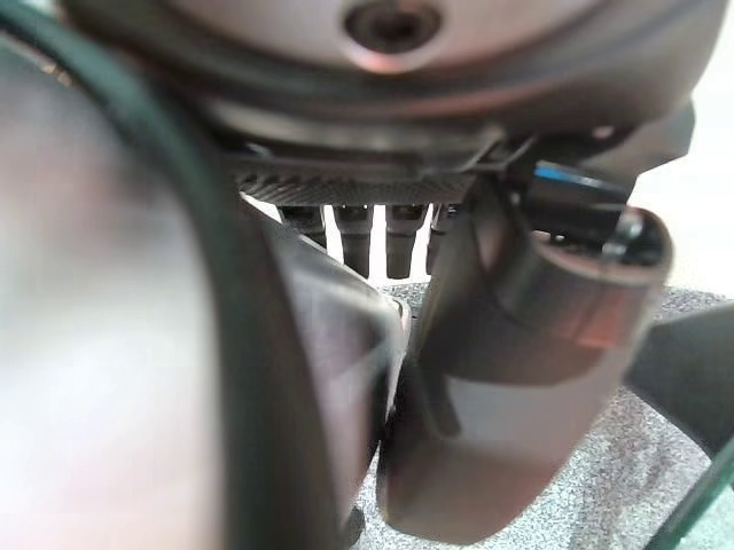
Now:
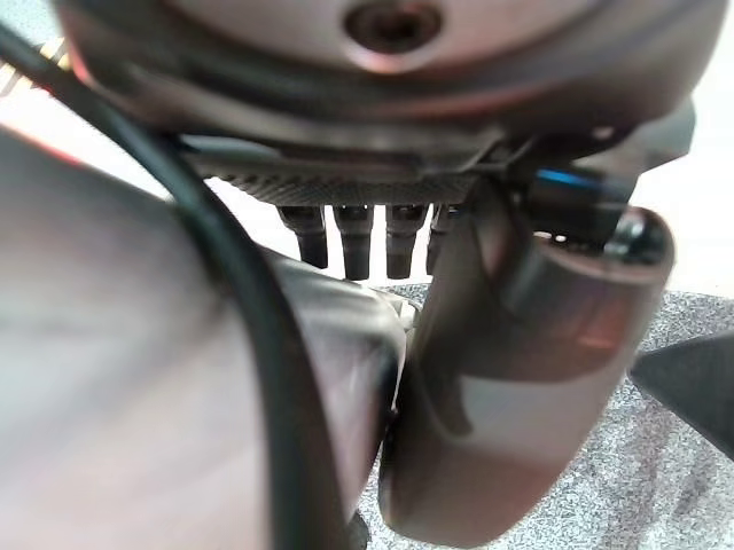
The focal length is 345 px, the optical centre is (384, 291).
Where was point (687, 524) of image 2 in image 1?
[656, 497]
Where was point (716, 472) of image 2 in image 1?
[680, 448]
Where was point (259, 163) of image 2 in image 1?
on the gripper
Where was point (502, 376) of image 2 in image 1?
on the gripper
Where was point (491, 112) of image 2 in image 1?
on the gripper
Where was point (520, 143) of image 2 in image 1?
on the gripper
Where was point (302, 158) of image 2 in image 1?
on the gripper
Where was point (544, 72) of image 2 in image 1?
on the gripper
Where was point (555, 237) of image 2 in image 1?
on the gripper
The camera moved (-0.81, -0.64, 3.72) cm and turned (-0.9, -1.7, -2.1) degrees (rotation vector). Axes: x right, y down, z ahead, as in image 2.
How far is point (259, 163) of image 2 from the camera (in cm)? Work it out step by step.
Match in image 1: it moves with the camera, so can't triangulate
Depth ≈ 6.8 cm
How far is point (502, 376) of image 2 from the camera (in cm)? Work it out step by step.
Match in image 1: it moves with the camera, so can't triangulate
Depth ≈ 6.5 cm
